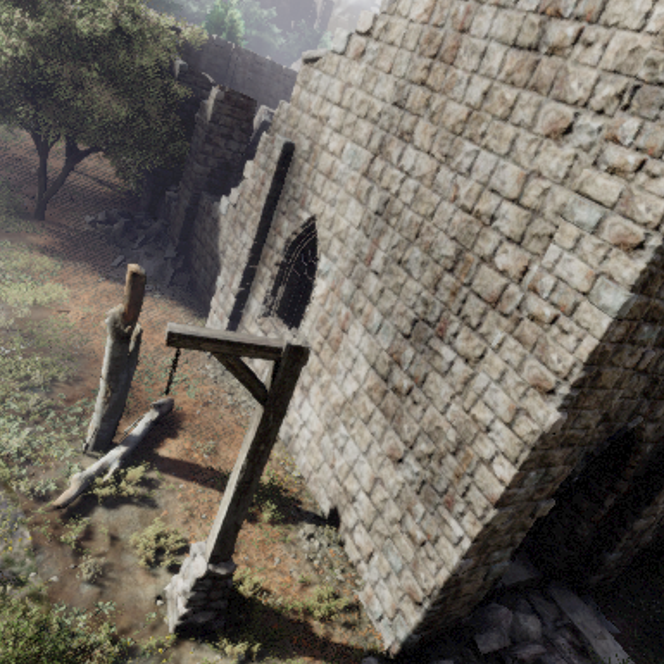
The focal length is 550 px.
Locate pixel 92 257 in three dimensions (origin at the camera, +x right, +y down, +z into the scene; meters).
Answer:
(-7.44, -2.34, 18.26)

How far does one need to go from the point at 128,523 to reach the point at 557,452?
6.98 meters

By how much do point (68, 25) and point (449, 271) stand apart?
14.0 meters

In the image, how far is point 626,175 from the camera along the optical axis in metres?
5.97

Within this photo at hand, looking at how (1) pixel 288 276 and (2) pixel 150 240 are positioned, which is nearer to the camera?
(1) pixel 288 276

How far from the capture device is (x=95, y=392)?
12287mm

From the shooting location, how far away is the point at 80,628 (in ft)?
25.4

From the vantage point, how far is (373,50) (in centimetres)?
1091

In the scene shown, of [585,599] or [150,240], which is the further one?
[150,240]

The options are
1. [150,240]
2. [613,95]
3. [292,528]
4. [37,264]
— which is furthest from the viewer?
[150,240]

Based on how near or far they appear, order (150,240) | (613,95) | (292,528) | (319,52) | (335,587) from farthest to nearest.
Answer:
(150,240)
(319,52)
(292,528)
(335,587)
(613,95)

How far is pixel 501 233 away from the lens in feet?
25.8

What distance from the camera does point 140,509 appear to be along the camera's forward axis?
985 cm

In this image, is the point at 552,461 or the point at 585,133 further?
the point at 552,461

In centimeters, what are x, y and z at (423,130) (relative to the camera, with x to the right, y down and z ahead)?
(163, -352, 953)

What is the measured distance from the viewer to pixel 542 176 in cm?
730

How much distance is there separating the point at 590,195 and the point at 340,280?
5899 mm

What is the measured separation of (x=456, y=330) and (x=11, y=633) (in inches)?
279

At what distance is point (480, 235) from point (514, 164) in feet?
3.68

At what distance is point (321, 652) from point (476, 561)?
2740mm

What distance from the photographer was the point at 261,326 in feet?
47.0

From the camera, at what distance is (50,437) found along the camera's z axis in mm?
10720

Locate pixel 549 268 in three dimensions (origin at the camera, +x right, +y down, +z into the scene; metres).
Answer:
(2.79, -0.82, 6.80)
